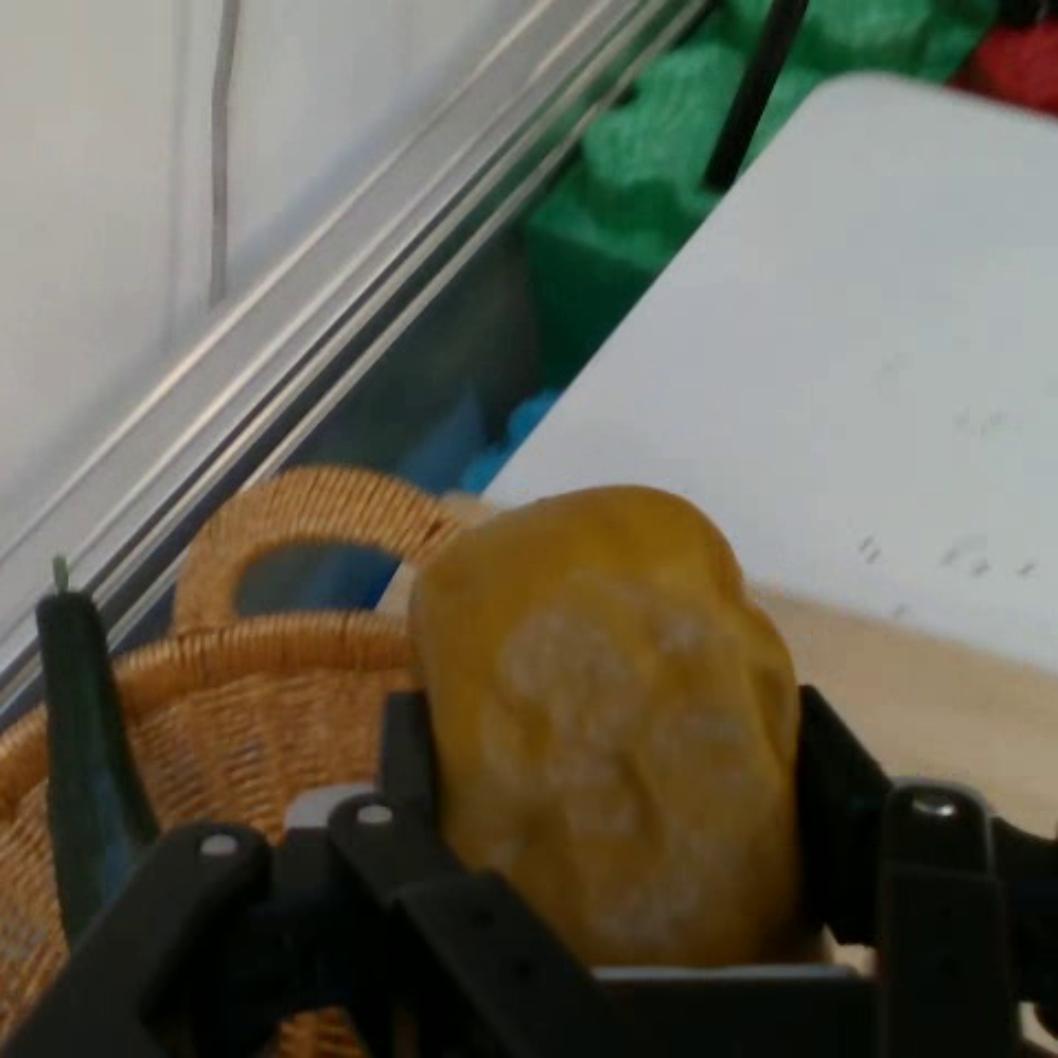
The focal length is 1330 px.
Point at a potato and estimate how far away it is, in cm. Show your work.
Location: (609, 726)
Endpoints: (436, 745), (798, 715)
Apparent size = sqrt((798 - 436)**2 + (745 - 715)**2) = 363 px
True size ~ 4.4 cm
Distance = focal length * true size / apparent size = 1330 * 4.4 / 363 = 16.1 cm
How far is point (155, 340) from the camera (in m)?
0.65
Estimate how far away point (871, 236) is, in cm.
58.7
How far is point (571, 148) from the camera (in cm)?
75.1
